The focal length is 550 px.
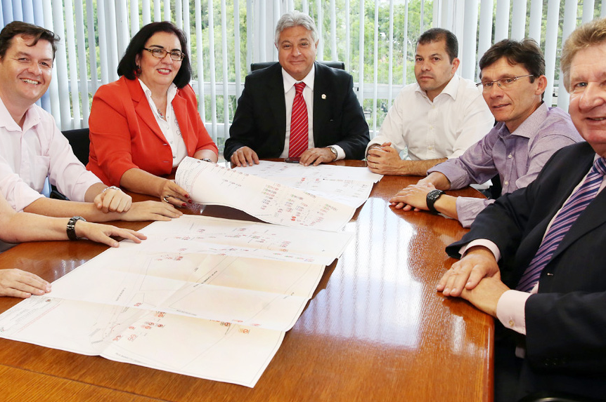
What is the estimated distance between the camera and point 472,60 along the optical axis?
3537 millimetres

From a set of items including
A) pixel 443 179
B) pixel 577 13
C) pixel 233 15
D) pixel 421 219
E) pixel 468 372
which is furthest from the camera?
pixel 233 15

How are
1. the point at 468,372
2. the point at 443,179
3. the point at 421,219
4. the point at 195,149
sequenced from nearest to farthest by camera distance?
the point at 468,372 < the point at 421,219 < the point at 443,179 < the point at 195,149

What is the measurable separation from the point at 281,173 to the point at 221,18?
2204 mm

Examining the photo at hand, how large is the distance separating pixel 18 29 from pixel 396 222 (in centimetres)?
163

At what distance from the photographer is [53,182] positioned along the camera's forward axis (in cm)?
227

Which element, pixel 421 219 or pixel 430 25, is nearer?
pixel 421 219

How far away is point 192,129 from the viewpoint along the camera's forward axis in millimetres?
2680

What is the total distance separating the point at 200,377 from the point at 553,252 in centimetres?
88

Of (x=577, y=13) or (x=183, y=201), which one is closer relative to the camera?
(x=183, y=201)

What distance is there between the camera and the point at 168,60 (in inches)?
96.0

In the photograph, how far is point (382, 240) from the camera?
1455 millimetres

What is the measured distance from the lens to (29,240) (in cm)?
143

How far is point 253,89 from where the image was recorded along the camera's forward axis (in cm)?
304

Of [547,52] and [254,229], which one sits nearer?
[254,229]

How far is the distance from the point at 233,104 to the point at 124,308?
130 inches

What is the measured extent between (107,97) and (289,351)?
6.02 ft

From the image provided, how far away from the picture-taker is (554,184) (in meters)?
1.44

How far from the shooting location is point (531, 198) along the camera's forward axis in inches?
59.8

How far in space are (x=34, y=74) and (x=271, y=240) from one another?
1.32m

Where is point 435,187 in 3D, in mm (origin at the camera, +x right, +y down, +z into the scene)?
(477, -49, 2022)

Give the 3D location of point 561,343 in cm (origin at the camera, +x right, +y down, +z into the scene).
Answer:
(47, 26, 104)

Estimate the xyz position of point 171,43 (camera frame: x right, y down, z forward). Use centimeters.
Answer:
(-59, -72, 244)
